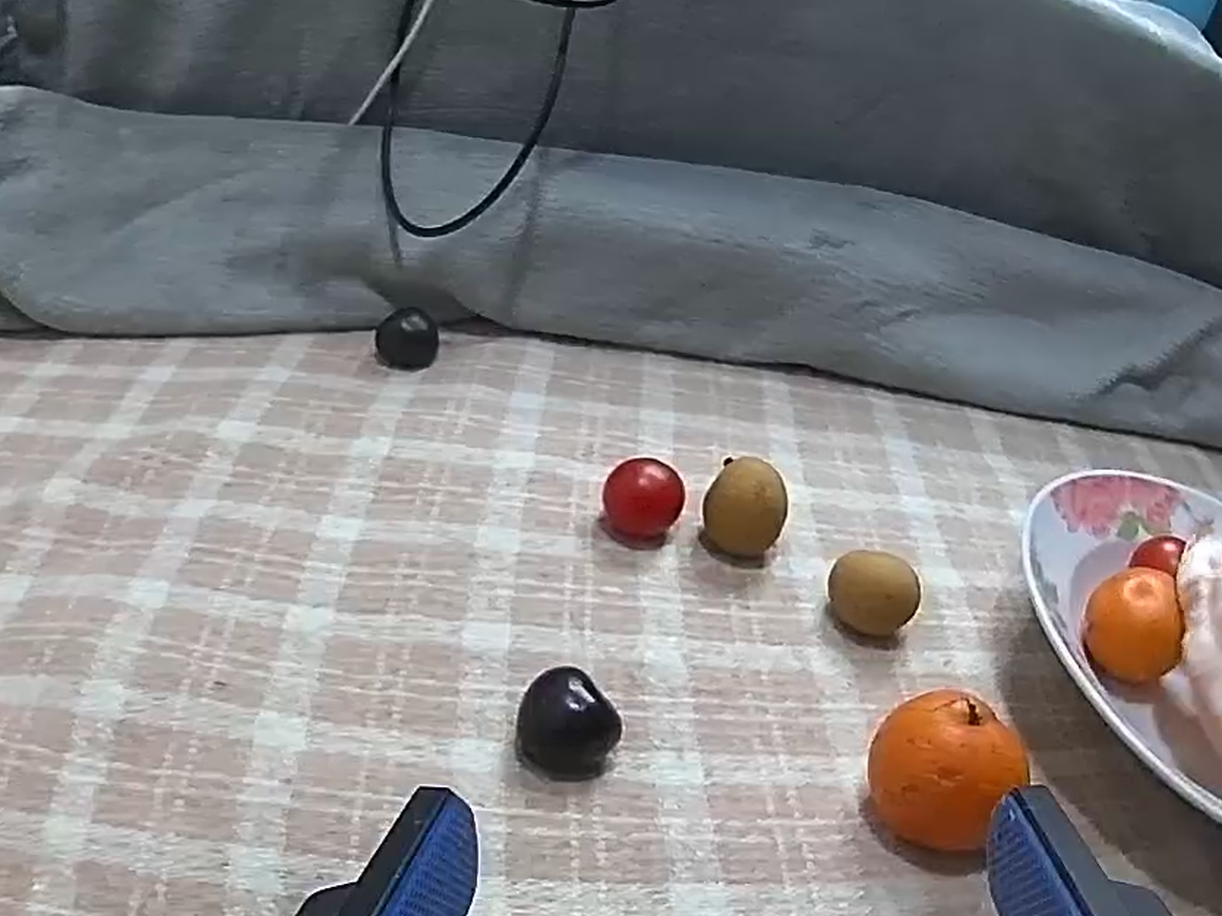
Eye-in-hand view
The dark plum is the goal: which vertical direction on screen gets the small dark ball there?
down
Express, in the camera's frame, the shift needed to bring the small dark ball located at (407, 340) to the location of the tangerine located at (944, 771): left/right, up/down, forward/back. Report lengths in centimeters.
17.0 to the right, 13.1 down, 11.6 back
Going by the photo, to move the tangerine to where the dark plum is, would you go right or left?
left
Can you tell me if the cherry tomato located at (641, 496) is right or left of the tangerine in this shot?
left
Which direction, right or left, would a robot push the small dark ball to get it to the plate located at (1058, 530)?
right
